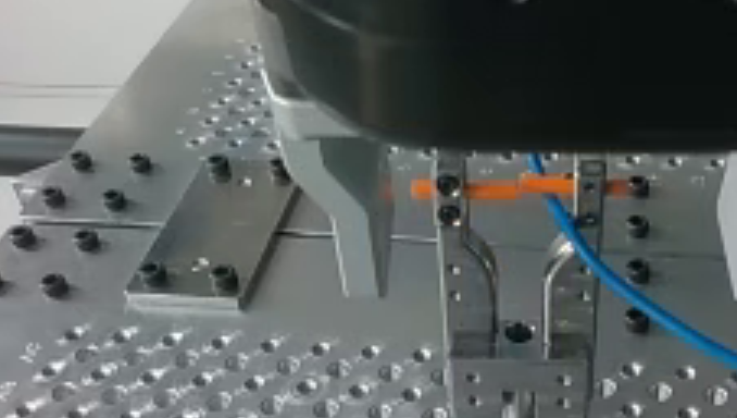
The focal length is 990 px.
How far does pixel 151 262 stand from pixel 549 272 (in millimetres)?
262

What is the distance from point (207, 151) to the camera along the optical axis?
0.51 metres

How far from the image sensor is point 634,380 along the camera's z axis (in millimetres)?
354

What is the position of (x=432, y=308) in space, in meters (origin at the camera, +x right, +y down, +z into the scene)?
(0.026, 0.040, 0.399)

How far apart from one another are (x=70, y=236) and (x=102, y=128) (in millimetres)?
90

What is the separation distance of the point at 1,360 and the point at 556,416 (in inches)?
10.39

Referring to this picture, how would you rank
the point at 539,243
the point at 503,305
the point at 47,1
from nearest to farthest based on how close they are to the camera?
1. the point at 503,305
2. the point at 539,243
3. the point at 47,1

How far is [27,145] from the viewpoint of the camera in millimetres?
591

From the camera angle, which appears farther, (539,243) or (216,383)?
(539,243)

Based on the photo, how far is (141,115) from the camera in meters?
0.54

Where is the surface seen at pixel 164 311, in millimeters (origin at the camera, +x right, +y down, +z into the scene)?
(-82, 42, 417)

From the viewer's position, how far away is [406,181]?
471mm

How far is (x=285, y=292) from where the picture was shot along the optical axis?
0.42 meters

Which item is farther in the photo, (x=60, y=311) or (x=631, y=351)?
(x=60, y=311)

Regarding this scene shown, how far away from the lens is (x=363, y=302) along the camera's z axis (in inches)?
16.04

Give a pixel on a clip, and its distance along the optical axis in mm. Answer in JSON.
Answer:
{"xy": [516, 373], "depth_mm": 207}

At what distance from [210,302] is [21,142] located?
0.772 ft

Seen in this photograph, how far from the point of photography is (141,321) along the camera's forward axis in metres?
0.41
